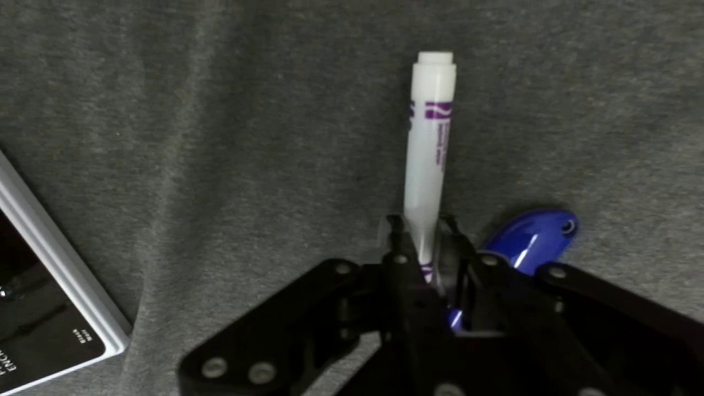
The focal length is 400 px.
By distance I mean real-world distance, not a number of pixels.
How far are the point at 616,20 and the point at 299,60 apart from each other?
0.410 feet

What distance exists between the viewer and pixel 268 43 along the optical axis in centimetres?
16.1

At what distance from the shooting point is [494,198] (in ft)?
0.600

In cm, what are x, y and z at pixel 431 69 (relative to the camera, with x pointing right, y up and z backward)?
(2.8, 4.6, -14.2)

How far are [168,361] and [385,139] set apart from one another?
0.165 metres

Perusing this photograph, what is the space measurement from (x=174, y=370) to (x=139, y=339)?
1.11 inches

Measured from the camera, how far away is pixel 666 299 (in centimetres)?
20.0

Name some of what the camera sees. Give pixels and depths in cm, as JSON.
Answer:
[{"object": "marker", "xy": [427, 153], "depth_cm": 15.3}]

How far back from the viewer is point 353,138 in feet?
0.570

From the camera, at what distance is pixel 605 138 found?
173 millimetres

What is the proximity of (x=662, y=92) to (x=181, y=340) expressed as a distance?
25.1 centimetres

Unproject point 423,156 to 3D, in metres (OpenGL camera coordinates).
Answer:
(0.027, 0.017, -0.153)

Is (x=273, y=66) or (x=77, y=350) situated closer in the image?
(x=273, y=66)

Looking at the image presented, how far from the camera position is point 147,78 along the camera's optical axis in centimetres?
16.7

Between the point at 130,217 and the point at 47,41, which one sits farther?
the point at 130,217

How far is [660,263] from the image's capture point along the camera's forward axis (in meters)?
0.193

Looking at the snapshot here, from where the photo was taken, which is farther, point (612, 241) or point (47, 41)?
point (612, 241)

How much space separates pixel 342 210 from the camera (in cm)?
18.5
